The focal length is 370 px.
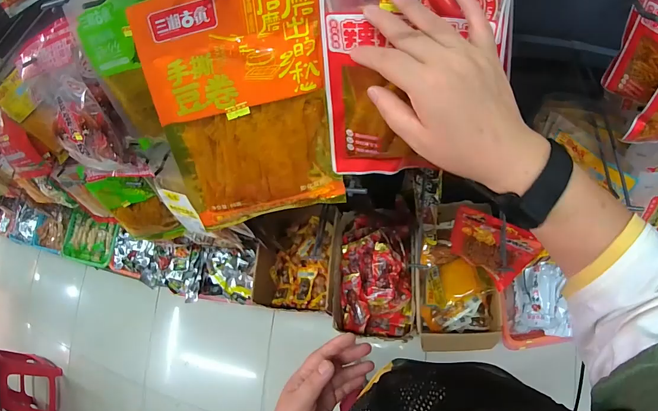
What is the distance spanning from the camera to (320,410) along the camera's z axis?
37.9 cm

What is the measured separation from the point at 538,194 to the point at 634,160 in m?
0.434

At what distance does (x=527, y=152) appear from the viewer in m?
0.217

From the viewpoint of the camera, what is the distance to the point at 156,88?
294mm

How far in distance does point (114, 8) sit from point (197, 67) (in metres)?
0.134

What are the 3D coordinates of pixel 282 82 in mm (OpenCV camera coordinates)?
(-44, -110, 316)

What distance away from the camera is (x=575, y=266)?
0.744 ft

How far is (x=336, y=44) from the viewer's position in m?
0.288

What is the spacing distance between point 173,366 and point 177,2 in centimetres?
528.1

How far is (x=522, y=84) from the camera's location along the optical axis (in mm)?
587

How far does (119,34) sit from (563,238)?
0.454 metres

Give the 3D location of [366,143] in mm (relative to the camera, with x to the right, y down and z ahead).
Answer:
(37, -63, 364)

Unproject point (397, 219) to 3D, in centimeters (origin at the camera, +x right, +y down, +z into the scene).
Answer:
(21.1, 4.5, 110.8)

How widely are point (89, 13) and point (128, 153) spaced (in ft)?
0.769

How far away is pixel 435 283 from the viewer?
1094 mm

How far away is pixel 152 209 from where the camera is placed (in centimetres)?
72.2

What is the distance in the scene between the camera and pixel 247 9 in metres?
0.269
